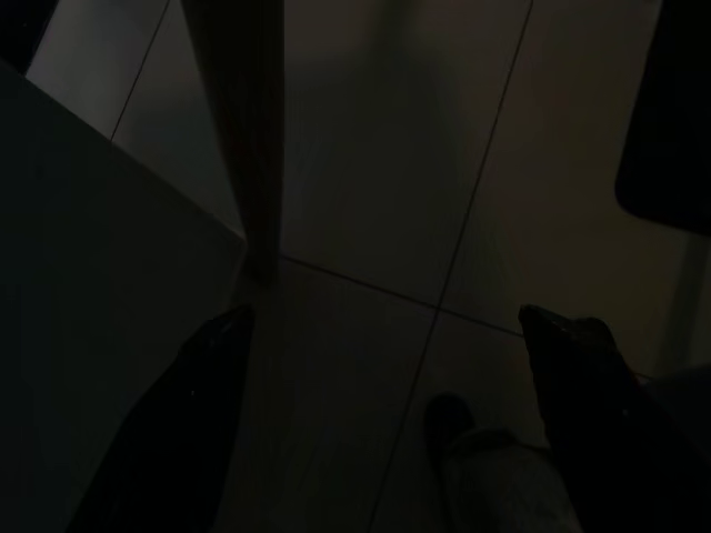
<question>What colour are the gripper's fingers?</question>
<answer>Black</answer>
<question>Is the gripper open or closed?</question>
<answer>The gripper is open.</answer>
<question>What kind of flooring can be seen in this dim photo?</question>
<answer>Large tiles</answer>
<question>How far apart, point to point, are the spot at 434,379 and the table leg near 243,134? Reply in plain English.</question>
<answer>It comes to 47.5 centimeters.</answer>
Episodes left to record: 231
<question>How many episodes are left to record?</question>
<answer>There are 231 episodes left to record.</answer>
<question>Find the distance between the table leg near 243,134 and the camera. Reply in plain English.</question>
<answer>Roughly 27.2 centimeters.</answer>
<question>How far away does the spot at 263,146 sit from the point where this was shot? Reply in plain English.</question>
<answer>It's roughly 29.1 centimeters from the lens.</answer>
